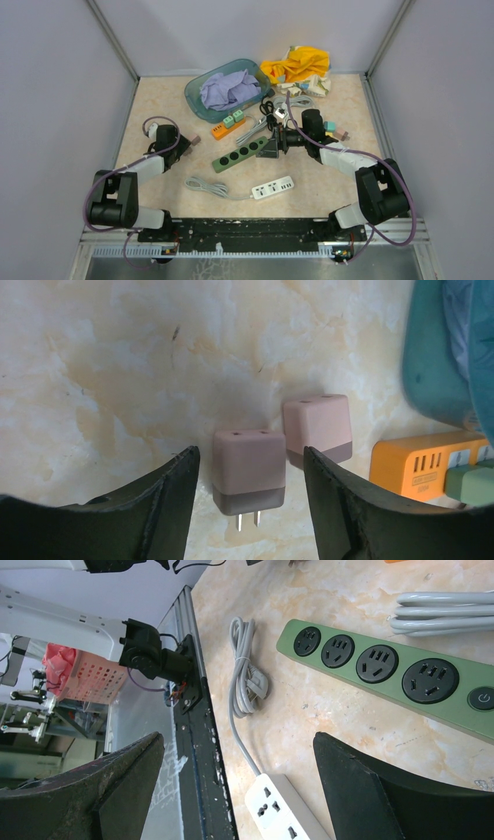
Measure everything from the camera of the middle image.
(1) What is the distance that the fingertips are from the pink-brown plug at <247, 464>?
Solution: Around 1.0 centimeters, I'd say.
